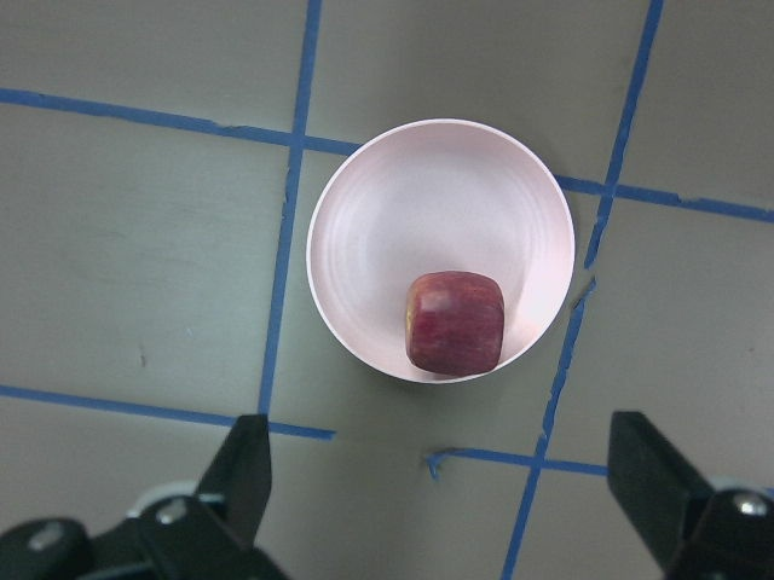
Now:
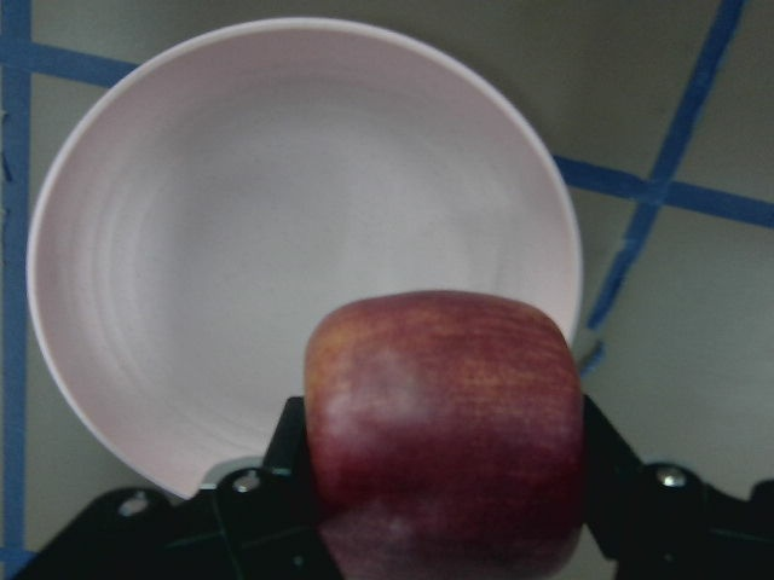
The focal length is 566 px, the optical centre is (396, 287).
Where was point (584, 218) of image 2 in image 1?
[575, 206]
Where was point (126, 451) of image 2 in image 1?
[342, 338]
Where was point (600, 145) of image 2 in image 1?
[579, 169]
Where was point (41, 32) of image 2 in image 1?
[310, 130]
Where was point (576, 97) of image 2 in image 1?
[564, 146]
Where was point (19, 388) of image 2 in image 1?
[277, 315]
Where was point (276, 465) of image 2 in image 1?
on the gripper
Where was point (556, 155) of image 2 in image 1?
[557, 175]
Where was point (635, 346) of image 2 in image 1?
[611, 278]
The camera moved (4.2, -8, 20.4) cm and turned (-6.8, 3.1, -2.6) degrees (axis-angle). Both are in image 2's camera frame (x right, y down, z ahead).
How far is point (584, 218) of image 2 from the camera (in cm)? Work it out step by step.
Same point in image 1: (575, 206)
Lens distortion: small
Corrected for the turn = (575, 206) rotated by (6.8, -3.1, 2.6) degrees = (551, 145)
Disparity in y = 145 − 218 = -73 px
Pixels from centre = 145 − 287 = -142 px
Depth = (focal length × move down − pixels from centre × move ahead) ÷ disparity = (566 × (-8) − (-142) × 20.4) ÷ (-73) = (-4528 − (-2896.8)) ÷ (-73) = -1631.2 ÷ (-73) = 22.3 cm
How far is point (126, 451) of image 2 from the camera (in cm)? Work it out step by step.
Same point in image 1: (342, 338)
Lens distortion: small
Corrected for the turn = (342, 338) rotated by (6.8, -3.1, 2.6) degrees = (310, 268)
Disparity in x = 310 − 126 = 184 px
Pixels from centre = 310 − 396 = -86 px
Depth = (focal length × move right − pixels from centre × move ahead) ÷ disparity = (566 × 4.2 − (-86) × 20.4) ÷ 184 = (2377.2 − (-1754.4)) ÷ 184 = 4131.6 ÷ 184 = 22.5 cm
